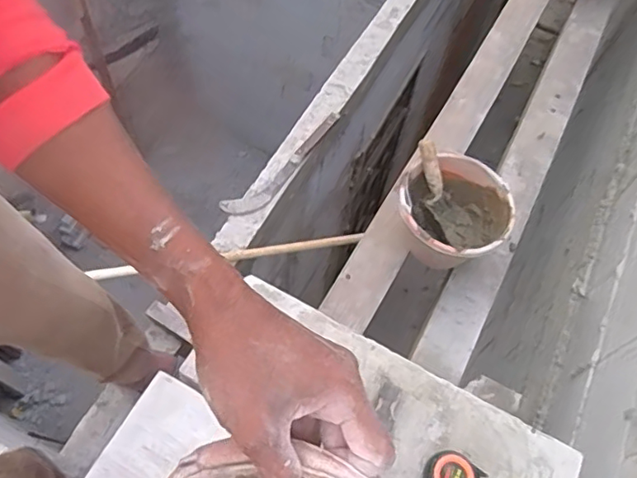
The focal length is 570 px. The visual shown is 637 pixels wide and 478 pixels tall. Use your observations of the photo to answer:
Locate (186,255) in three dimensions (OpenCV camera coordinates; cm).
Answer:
(-7.6, 0.9, 32.9)

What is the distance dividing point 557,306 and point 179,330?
1073 mm

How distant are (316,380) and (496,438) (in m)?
0.650

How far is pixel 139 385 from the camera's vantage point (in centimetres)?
120.7

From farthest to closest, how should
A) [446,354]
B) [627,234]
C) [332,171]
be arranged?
1. [332,171]
2. [627,234]
3. [446,354]

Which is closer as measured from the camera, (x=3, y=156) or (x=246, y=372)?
(x=246, y=372)

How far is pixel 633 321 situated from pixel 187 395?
0.857 m

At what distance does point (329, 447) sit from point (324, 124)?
141.8cm

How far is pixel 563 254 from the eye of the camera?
72.92 inches

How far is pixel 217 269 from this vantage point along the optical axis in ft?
1.097

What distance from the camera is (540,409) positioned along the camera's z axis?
1341 millimetres

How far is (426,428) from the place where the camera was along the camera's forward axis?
0.864m

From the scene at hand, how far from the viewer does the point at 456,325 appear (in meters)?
1.283

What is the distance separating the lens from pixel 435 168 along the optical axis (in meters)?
1.266

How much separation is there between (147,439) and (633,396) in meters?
0.806

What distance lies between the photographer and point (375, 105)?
2.257 m

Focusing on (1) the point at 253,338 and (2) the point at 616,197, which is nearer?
(1) the point at 253,338

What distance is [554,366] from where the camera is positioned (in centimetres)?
139.7

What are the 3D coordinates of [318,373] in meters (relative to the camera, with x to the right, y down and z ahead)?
(0.000, 0.076, 0.320)

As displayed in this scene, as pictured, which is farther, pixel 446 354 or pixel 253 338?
pixel 446 354

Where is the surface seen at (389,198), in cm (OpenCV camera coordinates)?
(17.3, -9.9, 138.4)

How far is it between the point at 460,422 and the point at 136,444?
472 millimetres

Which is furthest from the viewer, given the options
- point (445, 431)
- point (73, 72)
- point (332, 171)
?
point (332, 171)
